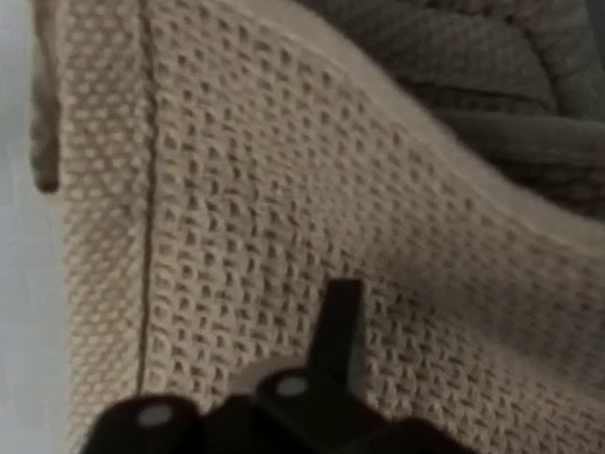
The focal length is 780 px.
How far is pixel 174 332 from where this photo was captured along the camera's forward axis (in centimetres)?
18.1

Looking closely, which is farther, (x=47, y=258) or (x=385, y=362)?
(x=47, y=258)

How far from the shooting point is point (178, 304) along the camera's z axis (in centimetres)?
17.9

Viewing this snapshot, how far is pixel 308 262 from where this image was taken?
174mm

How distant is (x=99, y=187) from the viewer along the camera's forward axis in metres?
0.167

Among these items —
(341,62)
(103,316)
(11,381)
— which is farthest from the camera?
(11,381)

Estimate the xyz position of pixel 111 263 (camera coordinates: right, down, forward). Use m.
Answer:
(-0.040, 0.008, 0.176)

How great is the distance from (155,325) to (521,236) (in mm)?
88

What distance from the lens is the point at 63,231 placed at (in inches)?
6.80

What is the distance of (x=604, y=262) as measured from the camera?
0.126 metres

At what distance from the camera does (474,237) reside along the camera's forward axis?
141 mm

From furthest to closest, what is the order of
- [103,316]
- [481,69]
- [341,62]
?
1. [103,316]
2. [481,69]
3. [341,62]

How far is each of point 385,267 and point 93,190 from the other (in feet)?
0.203

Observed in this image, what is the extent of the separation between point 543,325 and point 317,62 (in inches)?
2.56

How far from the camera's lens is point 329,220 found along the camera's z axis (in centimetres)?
16.6

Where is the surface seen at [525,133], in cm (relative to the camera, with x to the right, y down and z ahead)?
(4.4, -1.9, 14.9)

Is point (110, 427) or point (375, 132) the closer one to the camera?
point (110, 427)

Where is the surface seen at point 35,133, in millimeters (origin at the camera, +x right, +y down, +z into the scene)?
(-54, -20, 172)

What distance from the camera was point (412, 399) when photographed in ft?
0.593

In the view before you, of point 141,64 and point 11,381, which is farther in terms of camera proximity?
point 11,381

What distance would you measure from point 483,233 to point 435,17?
5.1 centimetres

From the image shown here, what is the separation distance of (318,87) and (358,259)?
43mm
